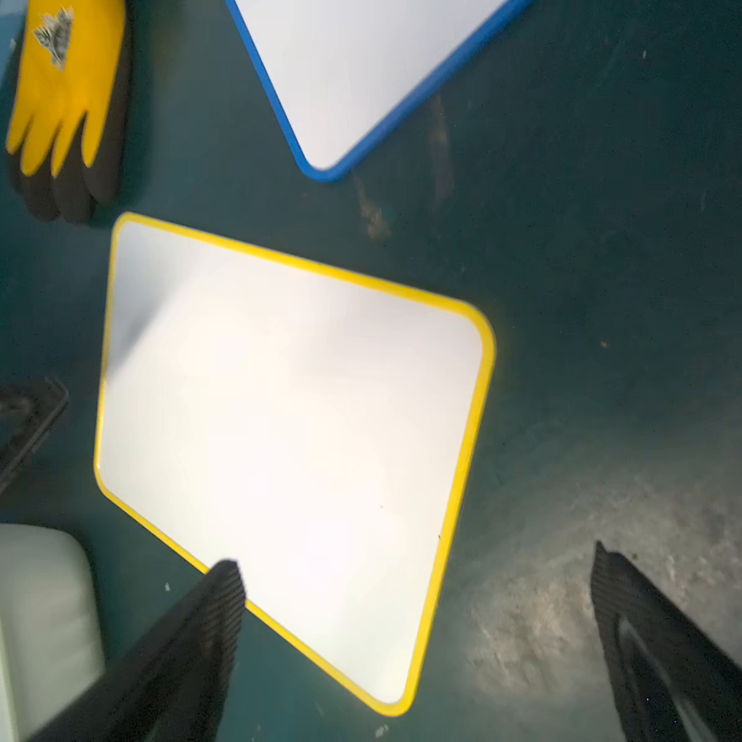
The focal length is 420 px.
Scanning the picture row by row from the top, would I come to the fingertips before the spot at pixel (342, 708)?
Yes.
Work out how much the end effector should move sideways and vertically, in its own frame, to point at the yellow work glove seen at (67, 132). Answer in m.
The in-plane displacement from the gripper axis to the yellow work glove seen at (67, 132) amounts to 0.251 m to the left and 0.087 m up.
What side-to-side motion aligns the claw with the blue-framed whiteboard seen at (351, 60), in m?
My estimate is 0.031 m to the left.
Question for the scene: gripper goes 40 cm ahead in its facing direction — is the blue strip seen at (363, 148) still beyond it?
No.
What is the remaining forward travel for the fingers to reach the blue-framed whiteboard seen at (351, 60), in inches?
The blue-framed whiteboard seen at (351, 60) is 8.0 in ahead.
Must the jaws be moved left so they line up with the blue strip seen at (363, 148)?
Yes.
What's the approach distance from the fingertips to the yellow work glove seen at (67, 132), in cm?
Estimated 27.5 cm.
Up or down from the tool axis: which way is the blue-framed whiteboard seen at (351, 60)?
In the gripper's own frame, the vertical direction toward the blue-framed whiteboard seen at (351, 60) is up.
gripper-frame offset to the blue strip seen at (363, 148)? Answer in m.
The TCP reaches the blue strip seen at (363, 148) after a tool-frame translation of 0.024 m to the left, 0.080 m up and 0.181 m forward.
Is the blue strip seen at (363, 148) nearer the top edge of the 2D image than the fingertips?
Yes.
